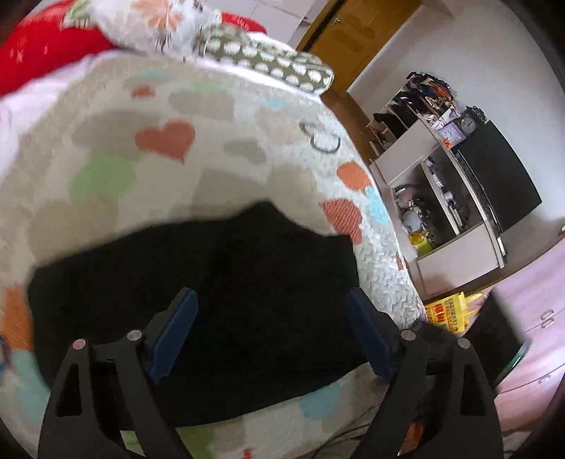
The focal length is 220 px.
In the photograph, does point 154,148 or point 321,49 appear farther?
point 321,49

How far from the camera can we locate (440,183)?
1183mm

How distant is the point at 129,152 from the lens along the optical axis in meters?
0.232

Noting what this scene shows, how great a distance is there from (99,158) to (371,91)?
307.7 centimetres

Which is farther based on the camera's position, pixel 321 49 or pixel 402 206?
pixel 321 49

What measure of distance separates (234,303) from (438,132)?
6.623ft

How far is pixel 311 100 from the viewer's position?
553 millimetres

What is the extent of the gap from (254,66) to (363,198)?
465 millimetres

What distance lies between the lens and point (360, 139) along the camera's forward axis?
1993 millimetres

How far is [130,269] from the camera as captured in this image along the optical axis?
14.9 centimetres

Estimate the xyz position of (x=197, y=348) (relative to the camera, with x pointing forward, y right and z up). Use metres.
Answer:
(0.160, -0.064, -0.101)

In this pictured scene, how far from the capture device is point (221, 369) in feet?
0.533

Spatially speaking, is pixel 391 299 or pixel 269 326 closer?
pixel 269 326

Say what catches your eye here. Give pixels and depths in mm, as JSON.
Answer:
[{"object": "bed", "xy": [106, 148], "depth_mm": 217}]

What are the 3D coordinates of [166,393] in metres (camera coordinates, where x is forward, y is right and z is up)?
(0.132, -0.091, -0.139)

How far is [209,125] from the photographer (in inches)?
12.44

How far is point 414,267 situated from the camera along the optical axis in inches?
48.39

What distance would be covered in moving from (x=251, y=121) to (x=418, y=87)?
202.4 cm
